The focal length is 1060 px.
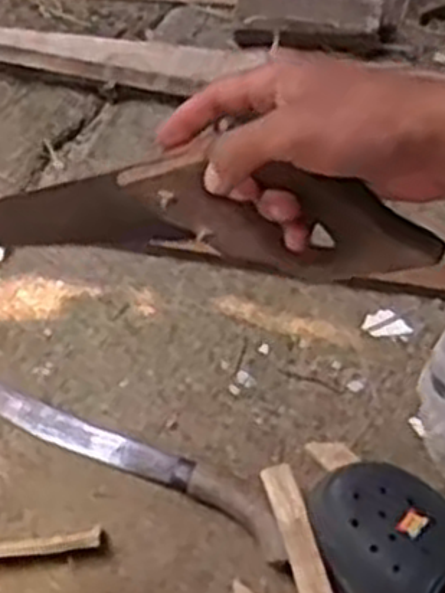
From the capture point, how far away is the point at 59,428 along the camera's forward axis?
101.8 centimetres

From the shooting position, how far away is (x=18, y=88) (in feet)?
4.201

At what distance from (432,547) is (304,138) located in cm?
50.6

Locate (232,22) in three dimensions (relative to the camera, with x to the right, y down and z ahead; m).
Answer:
(0.012, -0.344, 1.313)

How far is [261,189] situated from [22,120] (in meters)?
0.791

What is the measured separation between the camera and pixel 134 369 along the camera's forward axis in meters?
1.055

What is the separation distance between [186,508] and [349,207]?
1.731 ft

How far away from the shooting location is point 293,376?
105.3 cm

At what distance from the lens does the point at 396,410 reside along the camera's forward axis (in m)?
1.031

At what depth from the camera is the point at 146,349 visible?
106.9 centimetres

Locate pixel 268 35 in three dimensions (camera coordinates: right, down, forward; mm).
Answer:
(56, -319, 1281)

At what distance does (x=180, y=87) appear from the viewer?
123.5 cm

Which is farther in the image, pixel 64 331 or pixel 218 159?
pixel 64 331

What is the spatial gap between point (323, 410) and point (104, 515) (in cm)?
23.1

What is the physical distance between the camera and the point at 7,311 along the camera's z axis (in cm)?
110.4

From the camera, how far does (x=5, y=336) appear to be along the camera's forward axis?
42.59 inches

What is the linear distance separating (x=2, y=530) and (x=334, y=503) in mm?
305

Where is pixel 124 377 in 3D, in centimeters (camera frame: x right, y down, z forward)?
(-9.8, 8.0, 105.0)

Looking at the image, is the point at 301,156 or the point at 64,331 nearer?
the point at 301,156

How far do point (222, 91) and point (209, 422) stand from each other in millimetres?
551
